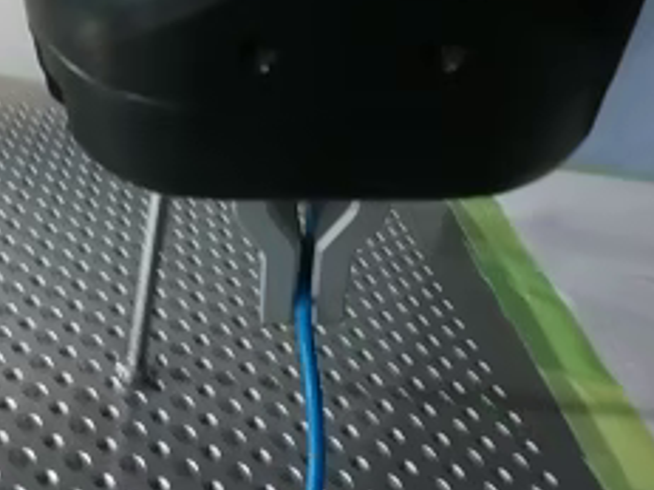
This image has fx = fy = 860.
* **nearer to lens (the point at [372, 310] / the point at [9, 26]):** The point at [372, 310]
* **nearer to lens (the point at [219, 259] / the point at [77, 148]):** The point at [219, 259]
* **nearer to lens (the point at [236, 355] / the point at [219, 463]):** The point at [219, 463]
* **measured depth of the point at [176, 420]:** 33.9 centimeters
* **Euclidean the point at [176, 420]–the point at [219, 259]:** 14.8 centimeters
